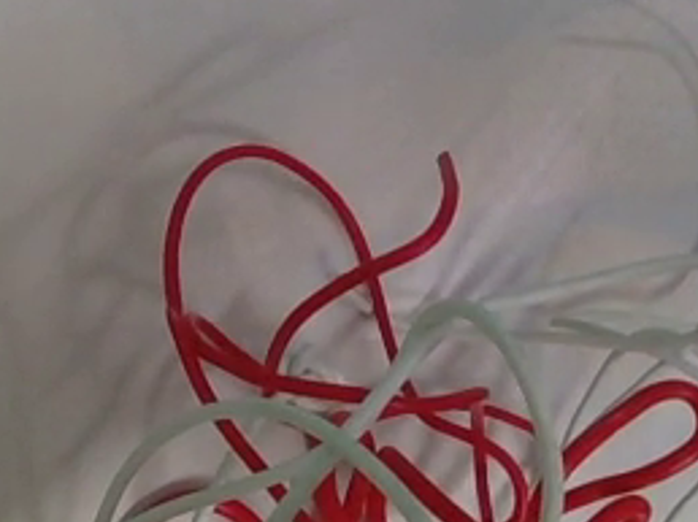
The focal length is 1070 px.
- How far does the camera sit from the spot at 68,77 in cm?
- 13.8 centimetres
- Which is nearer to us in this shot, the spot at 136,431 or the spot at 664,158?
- the spot at 136,431
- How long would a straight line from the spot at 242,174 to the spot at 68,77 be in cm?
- 2.9 centimetres
